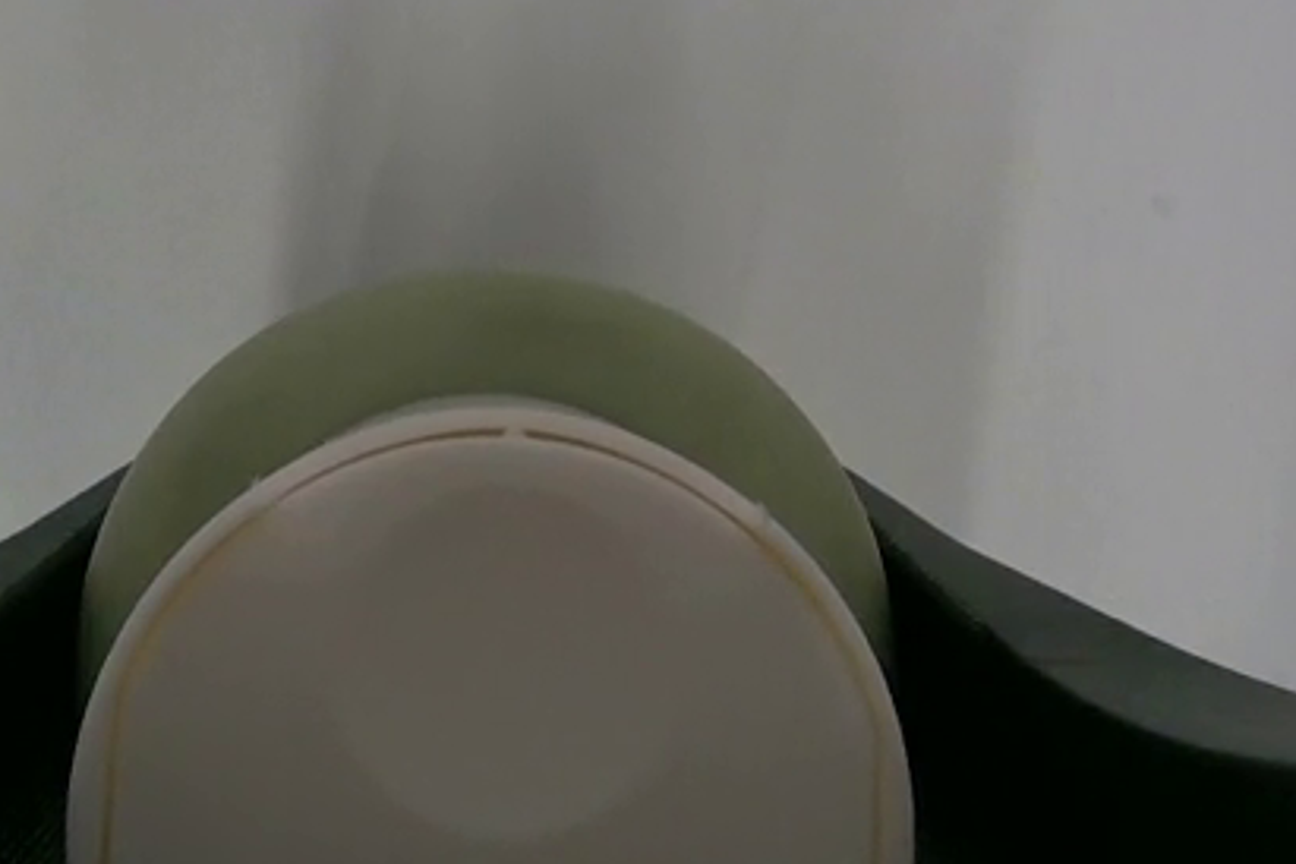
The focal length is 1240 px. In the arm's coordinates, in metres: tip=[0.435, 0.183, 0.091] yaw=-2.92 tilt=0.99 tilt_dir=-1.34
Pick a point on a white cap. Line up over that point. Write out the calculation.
White cap: pixel (493, 748)
Going straight down, the gripper lands at: (493, 461)
Error right in the picture ≈ 0.002 m
Error up in the picture ≈ -0.016 m
Picture right, in the arm's axes = (cos(yaw), sin(yaw)) = (cos(-2.92), sin(-2.92)) = (-0.976, -0.220)
Picture up, in the arm's axes = (-sin(yaw), cos(yaw)) = (0.220, -0.976)
Move = error right * picture right + error up * picture up = 0.002 * (-0.976, -0.220) + (-0.016) * (0.220, -0.976) = (-0.005, 0.015) m
New position = tip + move = (0.435, 0.183) + (-0.005, 0.015) = (0.430, 0.198) m
Distance to move = sqrt((-0.005)^2 + 0.015^2) = 0.016 m
Already lined up (within 0.02 m)? 0.016 < 0.02, so yes
